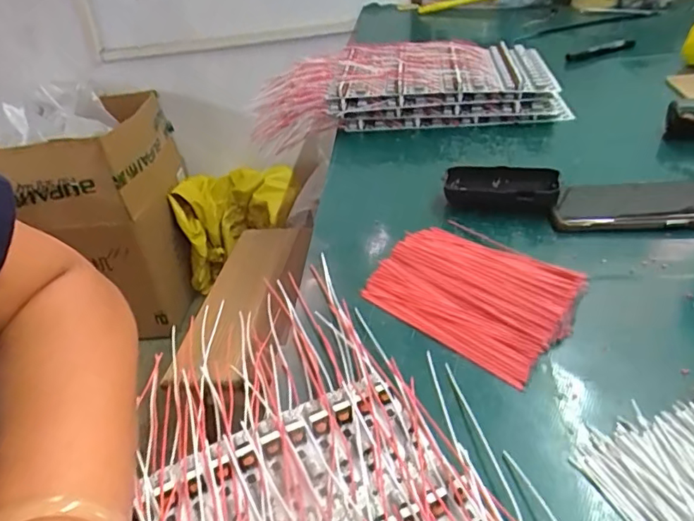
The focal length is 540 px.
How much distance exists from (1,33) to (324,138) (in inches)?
34.81

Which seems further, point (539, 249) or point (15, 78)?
point (15, 78)

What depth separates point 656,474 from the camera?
0.914ft

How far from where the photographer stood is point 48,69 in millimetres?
1416

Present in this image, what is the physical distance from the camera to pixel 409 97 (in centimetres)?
68.5

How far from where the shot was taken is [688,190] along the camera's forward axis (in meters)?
0.540

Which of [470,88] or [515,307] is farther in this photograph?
[470,88]

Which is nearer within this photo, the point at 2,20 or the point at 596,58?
the point at 596,58

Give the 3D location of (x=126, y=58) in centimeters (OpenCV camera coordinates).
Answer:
(-58.2, -53.2, 143.1)

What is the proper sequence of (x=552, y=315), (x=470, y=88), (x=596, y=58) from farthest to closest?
1. (x=596, y=58)
2. (x=470, y=88)
3. (x=552, y=315)

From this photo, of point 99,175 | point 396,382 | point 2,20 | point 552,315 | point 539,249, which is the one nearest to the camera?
point 396,382

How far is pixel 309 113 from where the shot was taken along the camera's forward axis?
0.740 m

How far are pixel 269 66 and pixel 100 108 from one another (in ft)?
1.611

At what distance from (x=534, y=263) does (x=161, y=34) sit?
132.1cm

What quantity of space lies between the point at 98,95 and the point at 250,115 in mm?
412

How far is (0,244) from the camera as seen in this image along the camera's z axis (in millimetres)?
267

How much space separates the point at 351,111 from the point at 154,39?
0.963 m

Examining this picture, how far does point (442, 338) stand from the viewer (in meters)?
0.386

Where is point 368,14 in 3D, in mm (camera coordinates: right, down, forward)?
(53, -603, 1329)

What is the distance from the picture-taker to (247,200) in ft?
4.952

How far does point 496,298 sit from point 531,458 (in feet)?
0.415

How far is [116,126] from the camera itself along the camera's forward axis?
1405mm

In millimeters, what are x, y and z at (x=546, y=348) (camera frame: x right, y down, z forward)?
(135, 60, 368)
